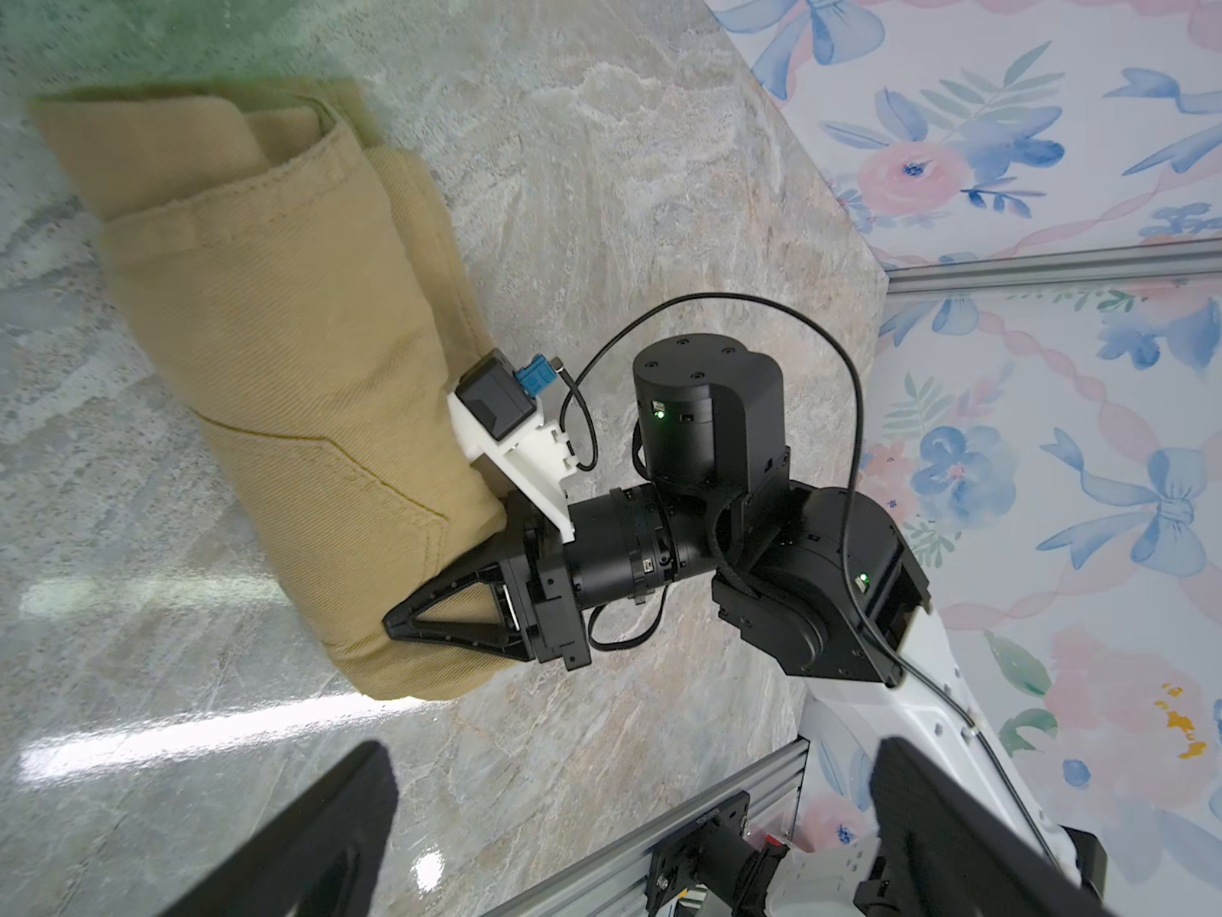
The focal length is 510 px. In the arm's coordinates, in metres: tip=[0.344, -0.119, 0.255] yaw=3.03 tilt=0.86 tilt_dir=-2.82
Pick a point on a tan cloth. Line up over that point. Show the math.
Tan cloth: at (286, 281)
Where the gripper would land: (329, 553)
Offset right in the picture ≈ -0.014 m
Offset up in the picture ≈ 0.097 m
Picture right, in the arm's axes = (cos(yaw), sin(yaw)) = (cos(3.03), sin(3.03)) = (-0.994, 0.111)
Picture up, in the arm's axes = (-sin(yaw), cos(yaw)) = (-0.111, -0.994)
Move = offset right × picture right + offset up × picture up = -0.014 × (-0.994, 0.111) + 0.097 × (-0.111, -0.994) = (0.003, -0.098) m
New position = tip + move = (0.344, -0.119) + (0.003, -0.098) = (0.347, -0.217) m
Length of the move = √(0.003² + (-0.098)²) = 0.098 m
Lined up before moving (within 0.02 m)? 0.098 ≥ 0.02, so no
